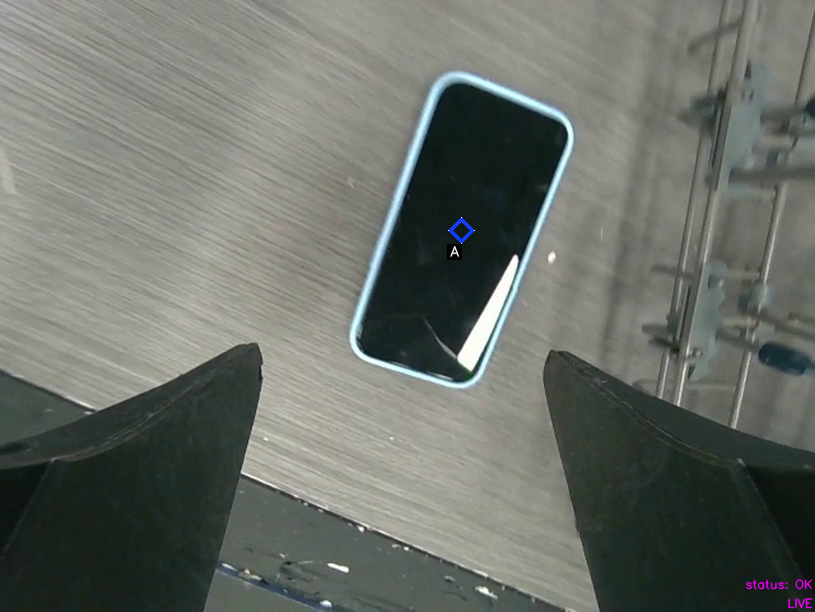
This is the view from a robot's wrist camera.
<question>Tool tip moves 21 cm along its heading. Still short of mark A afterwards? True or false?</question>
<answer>False</answer>
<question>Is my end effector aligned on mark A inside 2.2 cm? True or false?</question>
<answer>False</answer>
